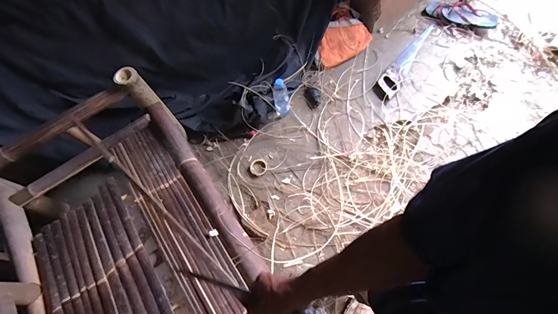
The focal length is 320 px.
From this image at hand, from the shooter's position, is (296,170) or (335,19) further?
(335,19)

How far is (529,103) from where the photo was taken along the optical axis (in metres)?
1.464

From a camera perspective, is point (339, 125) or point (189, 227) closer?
point (189, 227)

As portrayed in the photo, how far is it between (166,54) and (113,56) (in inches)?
8.18

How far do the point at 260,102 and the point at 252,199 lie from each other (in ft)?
1.472

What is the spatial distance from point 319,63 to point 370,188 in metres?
0.668

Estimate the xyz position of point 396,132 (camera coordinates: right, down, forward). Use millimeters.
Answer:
(527, -110, 1448)

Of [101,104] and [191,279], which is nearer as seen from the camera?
[191,279]

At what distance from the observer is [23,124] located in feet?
4.181

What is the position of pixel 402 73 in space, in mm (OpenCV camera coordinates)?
(591, -403, 1554)

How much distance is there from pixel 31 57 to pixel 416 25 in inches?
67.46

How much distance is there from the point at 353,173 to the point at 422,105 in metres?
0.469

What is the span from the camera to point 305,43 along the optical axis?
1596 millimetres

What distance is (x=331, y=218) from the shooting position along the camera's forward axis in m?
1.331

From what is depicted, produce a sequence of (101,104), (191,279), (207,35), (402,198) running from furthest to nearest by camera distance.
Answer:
(207,35) > (402,198) > (101,104) > (191,279)

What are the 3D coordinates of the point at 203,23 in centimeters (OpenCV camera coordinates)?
(-33.6, -59.3, 144.0)

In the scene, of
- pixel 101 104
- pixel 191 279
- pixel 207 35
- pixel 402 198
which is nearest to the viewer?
pixel 191 279

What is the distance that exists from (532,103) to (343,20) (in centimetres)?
94.2

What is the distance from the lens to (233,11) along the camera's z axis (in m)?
1.457

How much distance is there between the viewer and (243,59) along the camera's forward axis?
159.3cm

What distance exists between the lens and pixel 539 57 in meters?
1.505

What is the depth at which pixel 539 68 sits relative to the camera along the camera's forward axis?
58.96 inches

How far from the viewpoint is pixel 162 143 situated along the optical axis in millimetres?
1198
